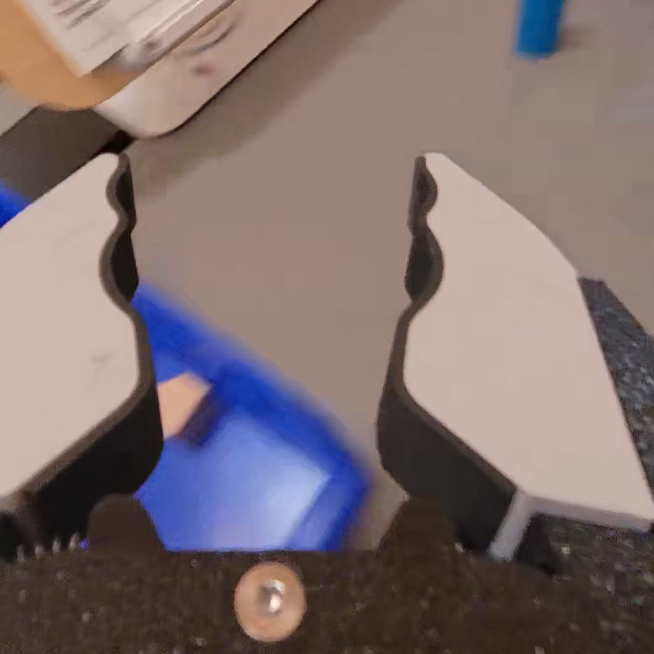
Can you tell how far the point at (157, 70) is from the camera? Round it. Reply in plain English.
44 cm from the camera.
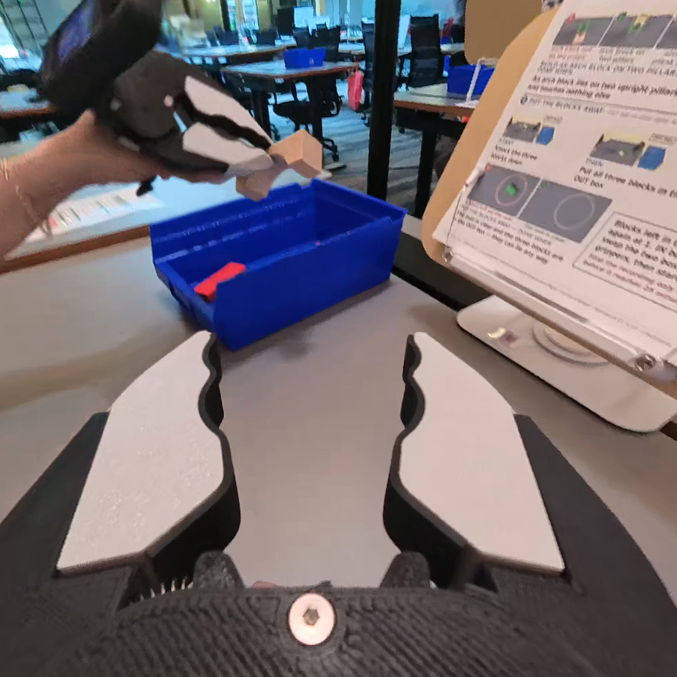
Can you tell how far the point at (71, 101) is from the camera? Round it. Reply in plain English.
27 cm from the camera.
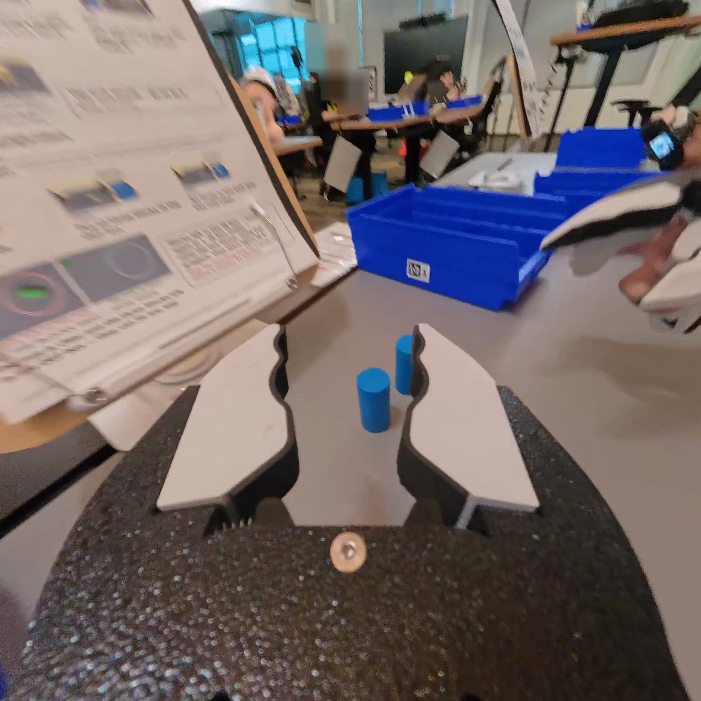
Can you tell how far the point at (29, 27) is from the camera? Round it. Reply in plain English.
20 cm from the camera.
